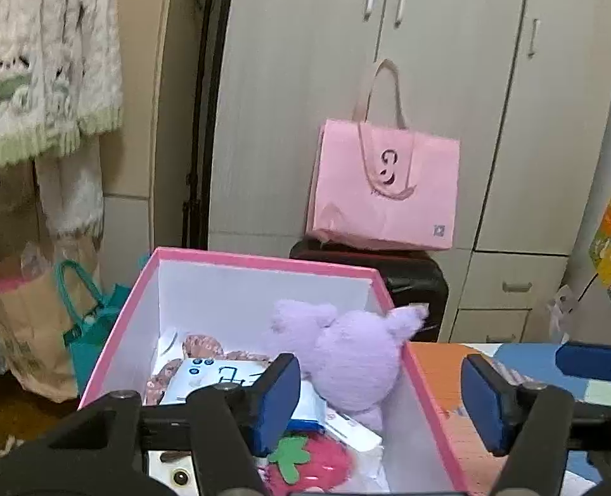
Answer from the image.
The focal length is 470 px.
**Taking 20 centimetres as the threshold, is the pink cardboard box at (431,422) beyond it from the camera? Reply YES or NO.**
YES.

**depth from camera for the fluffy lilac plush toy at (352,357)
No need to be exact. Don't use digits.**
Thirty-two centimetres.

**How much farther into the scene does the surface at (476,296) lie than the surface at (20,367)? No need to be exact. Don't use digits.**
Thirty-five centimetres.

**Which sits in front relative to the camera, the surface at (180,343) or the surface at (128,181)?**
The surface at (180,343).

